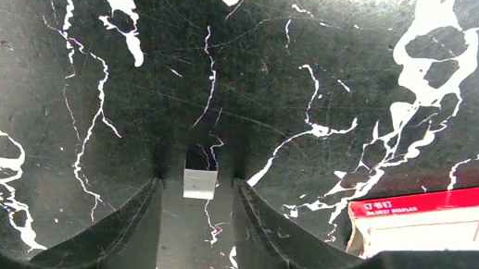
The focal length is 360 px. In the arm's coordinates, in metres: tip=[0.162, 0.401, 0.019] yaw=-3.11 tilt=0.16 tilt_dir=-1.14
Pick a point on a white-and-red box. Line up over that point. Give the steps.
White-and-red box: at (452, 220)
Spot straight below the gripper: (196, 189)
Gap right in the image ≈ 0.101 m
Gap up in the image ≈ -0.004 m
Image right, in the arm's axes = (cos(yaw), sin(yaw)) = (cos(-3.11), sin(-3.11)) = (-1.000, -0.032)
Image up, in the arm's axes = (-sin(yaw), cos(yaw)) = (0.032, -1.000)
Move = gap right × image right + gap up × image up = 0.101 × (-1.000, -0.032) + (-0.004) × (0.032, -1.000) = (-0.101, 0.001) m
Goal = tip + move = (0.162, 0.401) + (-0.101, 0.001) = (0.061, 0.402) m
Length of the move = √((-0.101)² + 0.001²) = 0.101 m
Already lined up (within 0.02 m)? 0.101 ≥ 0.02, so no
